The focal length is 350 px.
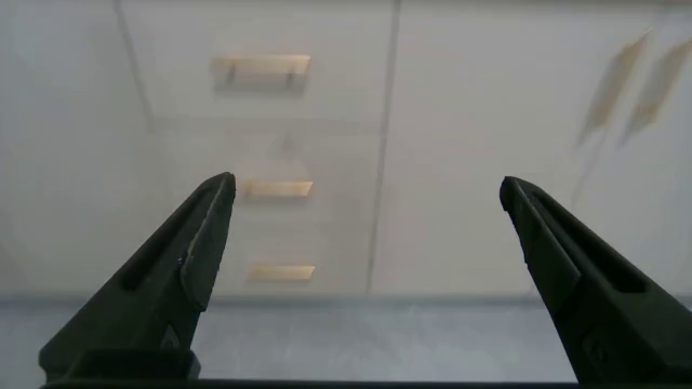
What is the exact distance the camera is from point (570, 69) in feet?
1.928

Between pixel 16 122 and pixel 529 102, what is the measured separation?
879 mm

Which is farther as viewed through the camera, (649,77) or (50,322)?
(50,322)

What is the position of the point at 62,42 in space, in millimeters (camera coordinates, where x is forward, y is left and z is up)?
(523, 421, 224)

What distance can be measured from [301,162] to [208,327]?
51.2 cm

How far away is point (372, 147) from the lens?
65.4 cm

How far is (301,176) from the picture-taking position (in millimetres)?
683

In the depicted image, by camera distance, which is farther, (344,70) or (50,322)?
(50,322)

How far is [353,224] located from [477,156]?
0.943ft

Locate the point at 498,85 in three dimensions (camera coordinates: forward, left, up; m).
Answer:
(0.599, -0.260, 0.182)

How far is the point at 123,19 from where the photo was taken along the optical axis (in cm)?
51.0

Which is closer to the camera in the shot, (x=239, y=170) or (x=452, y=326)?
(x=239, y=170)

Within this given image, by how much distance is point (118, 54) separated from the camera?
53.7 cm

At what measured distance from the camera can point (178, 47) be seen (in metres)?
0.535

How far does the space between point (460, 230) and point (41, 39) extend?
0.819 meters

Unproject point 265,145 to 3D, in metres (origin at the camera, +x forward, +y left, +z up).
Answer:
(0.640, 0.144, 0.087)

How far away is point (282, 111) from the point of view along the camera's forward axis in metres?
0.604

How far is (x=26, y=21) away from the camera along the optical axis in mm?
505

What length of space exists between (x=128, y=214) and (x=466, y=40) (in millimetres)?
715

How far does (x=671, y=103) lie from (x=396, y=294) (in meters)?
0.692

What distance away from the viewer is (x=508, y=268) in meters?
0.888
